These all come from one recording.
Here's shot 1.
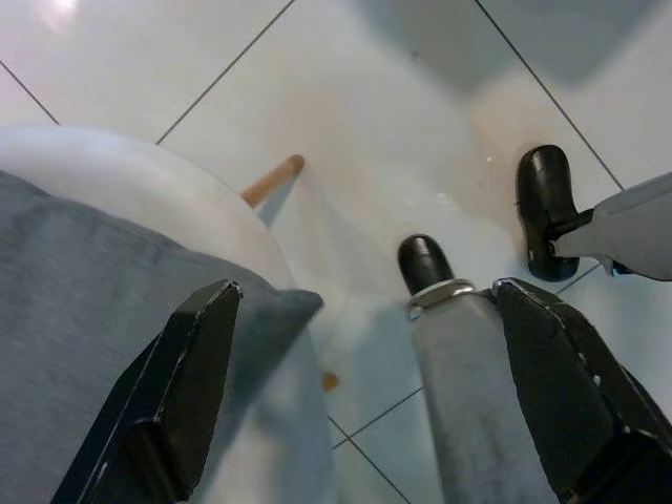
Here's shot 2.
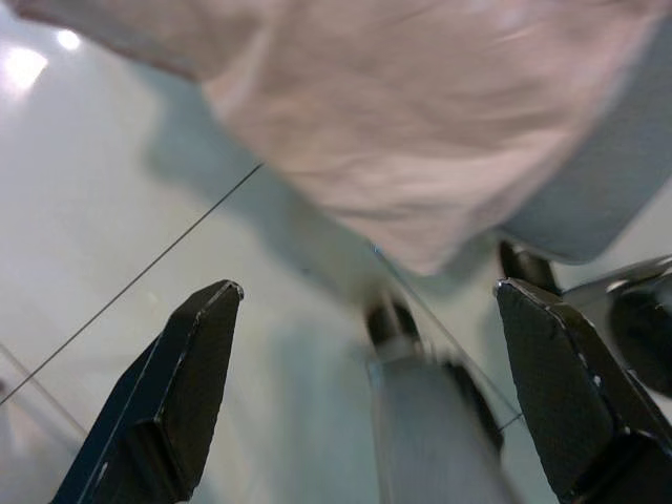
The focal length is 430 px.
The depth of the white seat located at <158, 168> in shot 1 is 10 inches.
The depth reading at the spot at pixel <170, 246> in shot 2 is 26 inches.
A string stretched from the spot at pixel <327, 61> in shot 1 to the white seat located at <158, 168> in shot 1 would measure 17 inches.
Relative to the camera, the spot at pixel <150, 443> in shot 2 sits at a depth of 3 inches.
